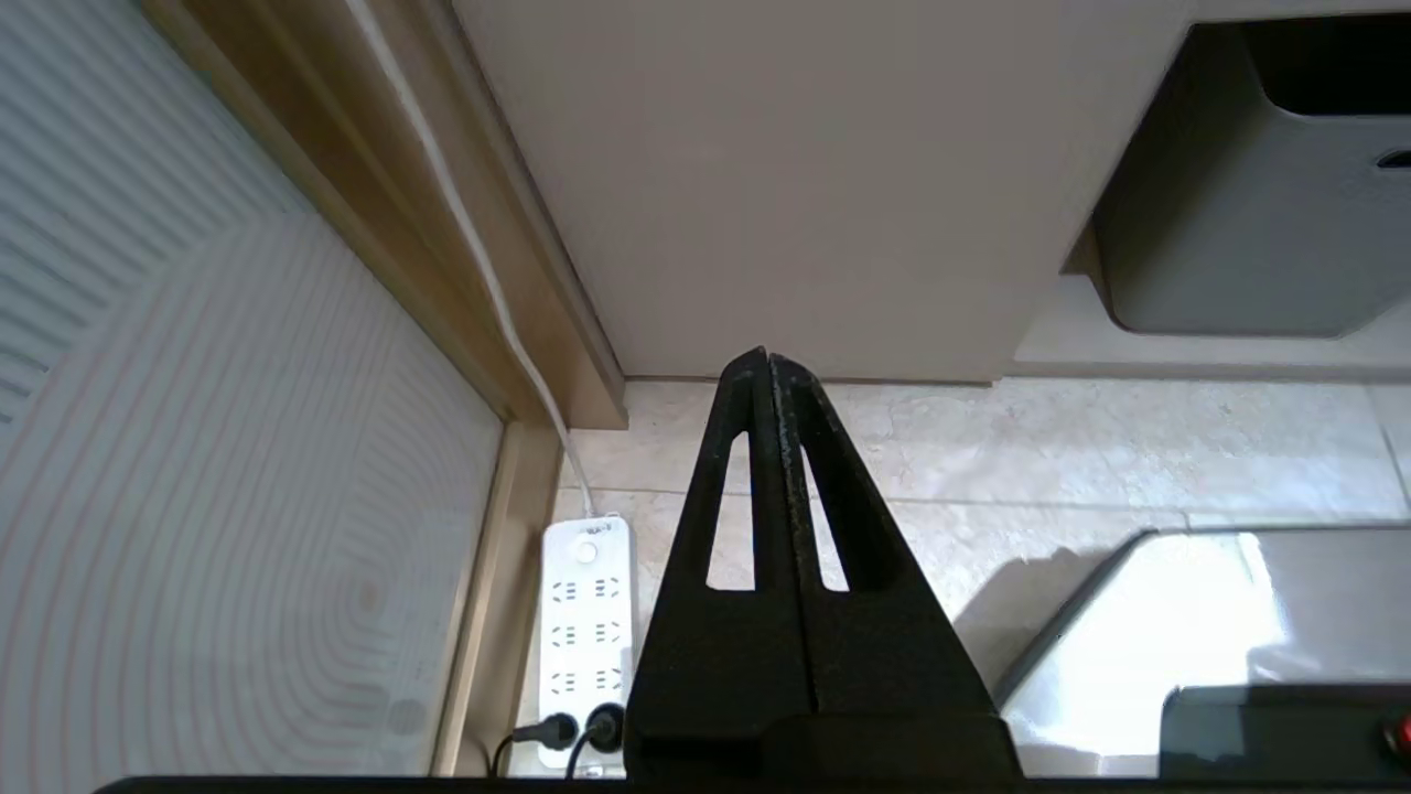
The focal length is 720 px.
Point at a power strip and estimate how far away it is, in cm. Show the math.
Location: (590, 547)
Edge pixels: (586, 720), (589, 518)
Size in the image = √((589 - 586)² + (720 - 518)²) = 202 px
Real size ≈ 19.4 cm
Distance from the camera = focal length × real size / size in the image = 720 × 19.4 / 202 = 69.1 cm
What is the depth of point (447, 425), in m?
0.605
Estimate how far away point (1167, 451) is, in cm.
72.0
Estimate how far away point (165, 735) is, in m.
0.333
